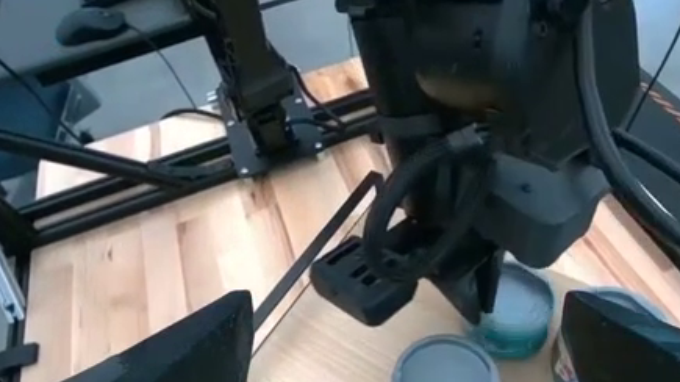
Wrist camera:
The surface at (285, 71) sits 62.7 cm from the camera.
The surface at (289, 216) sits 66.3 cm from the camera.
The surface at (543, 224) sits 22.7 cm from the camera.
